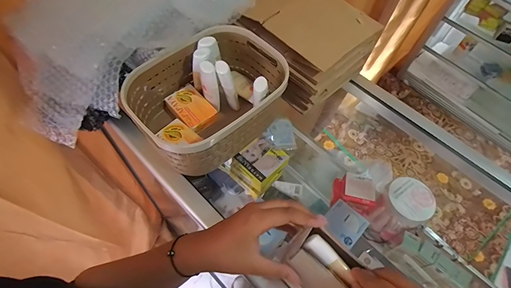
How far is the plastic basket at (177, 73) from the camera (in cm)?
44.4
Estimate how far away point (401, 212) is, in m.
0.547
